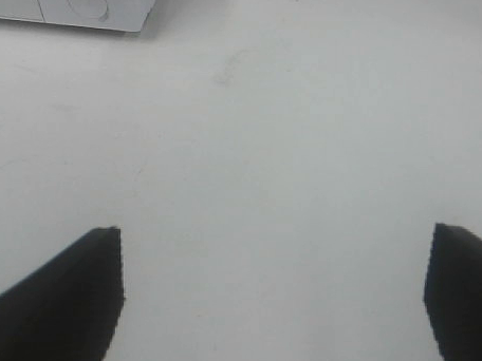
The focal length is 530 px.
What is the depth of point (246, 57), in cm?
51.0
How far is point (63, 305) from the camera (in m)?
0.088
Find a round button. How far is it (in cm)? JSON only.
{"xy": [89, 4], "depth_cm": 47.7}
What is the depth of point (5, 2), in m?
0.483
